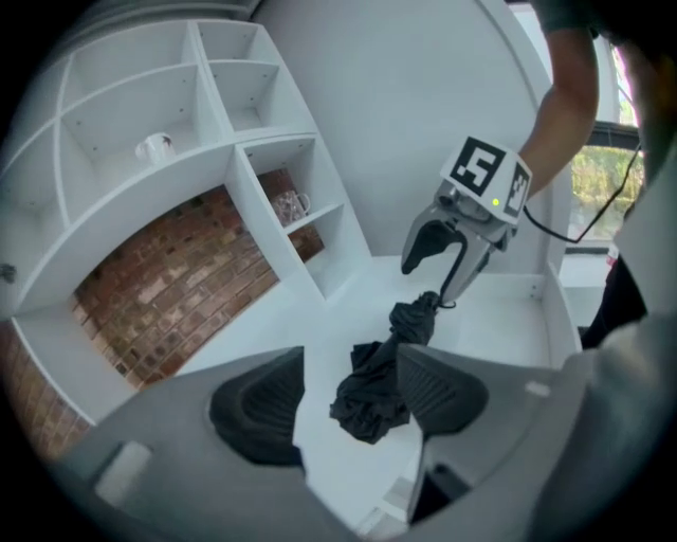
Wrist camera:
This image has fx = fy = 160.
(1) What's the additional depth of the point at (318, 198) compared with the point at (315, 154)?
A: 4.7 inches
B: 8.2 inches
C: 2.7 inches
D: 1.6 inches
Solution: A: 4.7 inches
(2) Tell me if the point at (219, 355) is nearer to the camera than 13 inches.
A: No
B: Yes
Solution: A: No
(3) Is the point at (404, 140) nearer the camera than the point at (202, 281), or is it the reverse?
A: the point at (404, 140)
B: the point at (202, 281)
Solution: B: the point at (202, 281)
(4) Depth reading at the point at (267, 336)?
A: 18.6 inches
B: 30.6 inches
Solution: A: 18.6 inches
(5) Checking: how far is the point at (404, 140) from the point at (267, 336)?
A: 55.2 inches
B: 81.7 inches
C: 37.3 inches
D: 25.3 inches
Solution: C: 37.3 inches
(6) How far away from the viewer does the point at (245, 247) sit?
A: 42.1 inches
B: 23.1 inches
Solution: B: 23.1 inches
(7) How far off is the point at (202, 281) from the point at (315, 154)?
A: 14.9 inches
B: 24.1 inches
C: 9.2 inches
D: 5.7 inches
Solution: B: 24.1 inches
